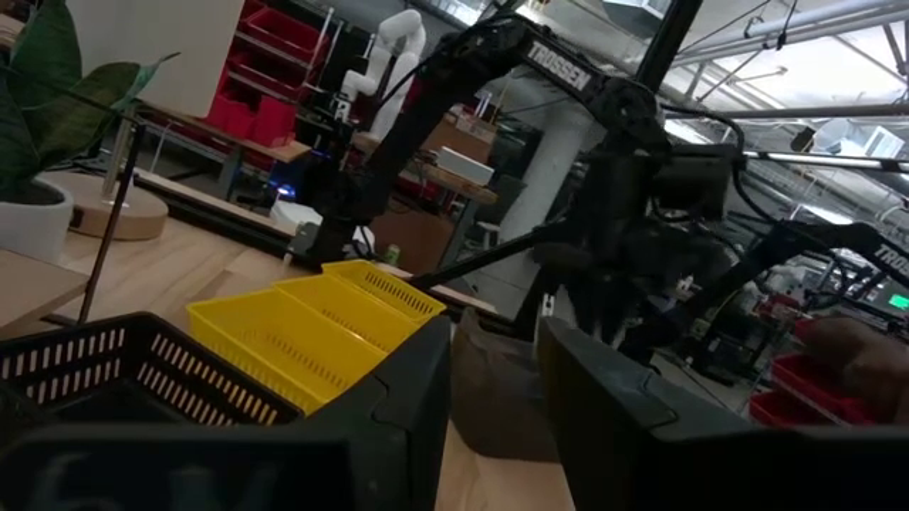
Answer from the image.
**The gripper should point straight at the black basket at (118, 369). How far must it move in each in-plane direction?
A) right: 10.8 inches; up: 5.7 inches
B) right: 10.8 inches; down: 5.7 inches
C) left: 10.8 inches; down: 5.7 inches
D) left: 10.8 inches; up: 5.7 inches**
C

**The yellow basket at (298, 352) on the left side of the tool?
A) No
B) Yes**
B

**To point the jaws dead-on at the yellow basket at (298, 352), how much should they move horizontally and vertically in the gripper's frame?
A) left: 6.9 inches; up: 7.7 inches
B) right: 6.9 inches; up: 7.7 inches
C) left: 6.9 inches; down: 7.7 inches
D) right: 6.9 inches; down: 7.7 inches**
C

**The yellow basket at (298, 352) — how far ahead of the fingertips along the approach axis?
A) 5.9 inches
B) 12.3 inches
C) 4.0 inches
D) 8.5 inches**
B

